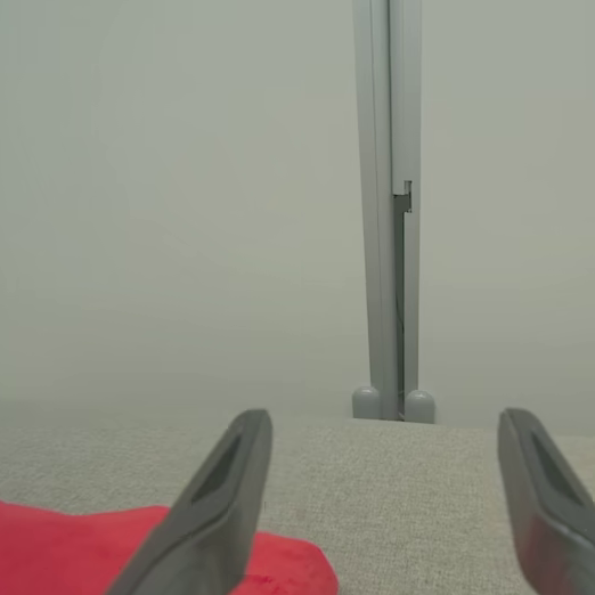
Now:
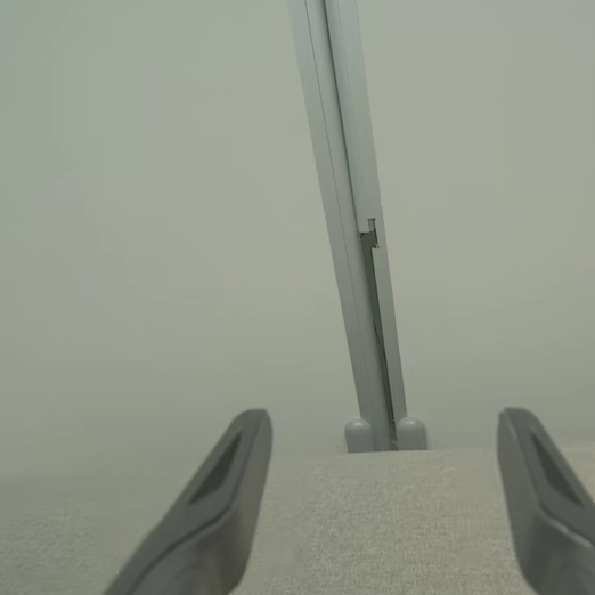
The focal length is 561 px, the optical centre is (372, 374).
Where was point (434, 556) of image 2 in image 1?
[442, 533]
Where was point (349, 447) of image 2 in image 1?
[355, 412]
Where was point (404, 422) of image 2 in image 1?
[413, 394]
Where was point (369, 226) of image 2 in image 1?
[405, 188]
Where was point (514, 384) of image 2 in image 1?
[530, 371]
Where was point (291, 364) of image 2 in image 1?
[306, 322]
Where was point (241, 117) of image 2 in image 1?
[285, 59]
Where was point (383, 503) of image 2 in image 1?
[392, 473]
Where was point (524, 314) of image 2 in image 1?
[551, 300]
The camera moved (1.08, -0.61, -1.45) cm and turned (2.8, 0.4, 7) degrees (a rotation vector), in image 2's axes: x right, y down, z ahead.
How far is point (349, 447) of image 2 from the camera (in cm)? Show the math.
In image 1: (355, 412)
Lens distortion: small
With the camera's turn undone = (355, 412) rotated by (-2.8, -0.4, -7) degrees = (357, 442)
Disparity in x = 357 − 349 = 8 px, too small to triangulate
Depth by eye ≈ 76.1 cm
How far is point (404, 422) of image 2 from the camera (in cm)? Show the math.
In image 1: (413, 394)
Lens distortion: small
With the camera's turn undone = (413, 394) rotated by (-2.8, -0.4, -7) degrees = (413, 417)
Disparity in x = 413 − 404 = 9 px, too small to triangulate
Depth by eye ≈ 73.9 cm
